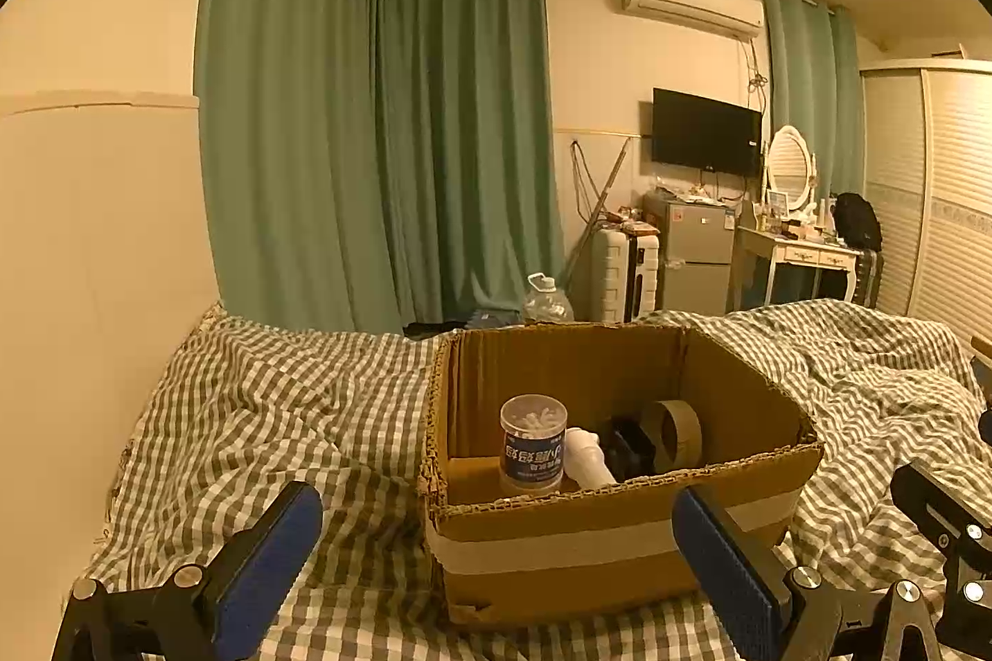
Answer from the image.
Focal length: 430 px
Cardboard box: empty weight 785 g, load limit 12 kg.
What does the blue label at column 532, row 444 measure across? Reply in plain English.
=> I'd say 53 mm.
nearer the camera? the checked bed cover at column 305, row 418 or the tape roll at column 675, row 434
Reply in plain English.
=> The tape roll is in front.
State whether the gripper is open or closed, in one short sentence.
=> The gripper is open.
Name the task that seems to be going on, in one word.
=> Packing
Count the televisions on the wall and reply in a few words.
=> One television
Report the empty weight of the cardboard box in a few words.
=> 785 g
